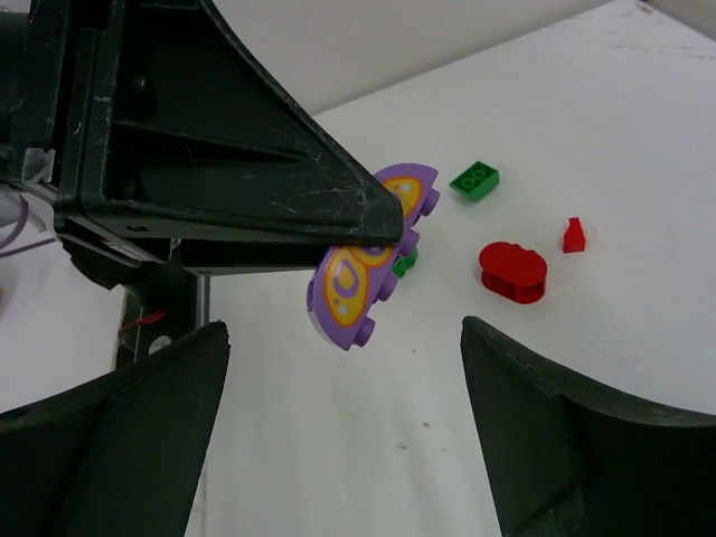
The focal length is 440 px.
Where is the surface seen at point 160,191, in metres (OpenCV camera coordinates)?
(-0.054, -0.022, 0.119)

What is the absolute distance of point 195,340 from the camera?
12.1 cm

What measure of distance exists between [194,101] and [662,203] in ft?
1.518

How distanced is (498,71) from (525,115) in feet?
0.389

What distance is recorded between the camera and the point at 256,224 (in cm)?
12.1

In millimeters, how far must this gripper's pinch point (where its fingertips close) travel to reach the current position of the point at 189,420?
56

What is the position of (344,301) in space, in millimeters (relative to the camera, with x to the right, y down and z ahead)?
(-5, 9, 132)

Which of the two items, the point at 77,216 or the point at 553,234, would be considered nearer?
the point at 77,216

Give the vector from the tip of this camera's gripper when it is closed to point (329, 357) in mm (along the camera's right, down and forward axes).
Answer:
(-25, 65, 288)

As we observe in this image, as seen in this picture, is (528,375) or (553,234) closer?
(528,375)

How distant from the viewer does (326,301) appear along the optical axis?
0.429 ft

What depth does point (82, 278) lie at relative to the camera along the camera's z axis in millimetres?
636

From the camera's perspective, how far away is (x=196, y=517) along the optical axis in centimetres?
37.9

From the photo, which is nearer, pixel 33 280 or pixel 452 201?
pixel 452 201

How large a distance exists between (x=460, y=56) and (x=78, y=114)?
707 millimetres

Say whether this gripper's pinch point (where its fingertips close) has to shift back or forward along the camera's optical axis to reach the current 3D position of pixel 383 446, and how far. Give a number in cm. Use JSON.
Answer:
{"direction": "forward", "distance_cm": 22.1}

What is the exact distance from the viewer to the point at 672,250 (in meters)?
0.399

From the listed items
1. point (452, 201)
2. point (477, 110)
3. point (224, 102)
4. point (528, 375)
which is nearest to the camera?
point (528, 375)

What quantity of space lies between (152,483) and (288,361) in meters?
0.358

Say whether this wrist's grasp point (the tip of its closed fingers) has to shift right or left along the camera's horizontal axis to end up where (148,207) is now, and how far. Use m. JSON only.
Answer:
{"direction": "left", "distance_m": 0.048}

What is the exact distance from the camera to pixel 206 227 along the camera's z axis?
0.387ft

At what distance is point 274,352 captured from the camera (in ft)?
1.505

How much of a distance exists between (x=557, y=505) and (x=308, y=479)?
0.333 metres

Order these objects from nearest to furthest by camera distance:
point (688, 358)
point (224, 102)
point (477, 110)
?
1. point (224, 102)
2. point (688, 358)
3. point (477, 110)

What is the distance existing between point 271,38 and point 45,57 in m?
0.589

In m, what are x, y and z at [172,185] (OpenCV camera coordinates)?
(-0.051, -0.024, 0.120)

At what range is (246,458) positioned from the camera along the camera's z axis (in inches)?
15.68
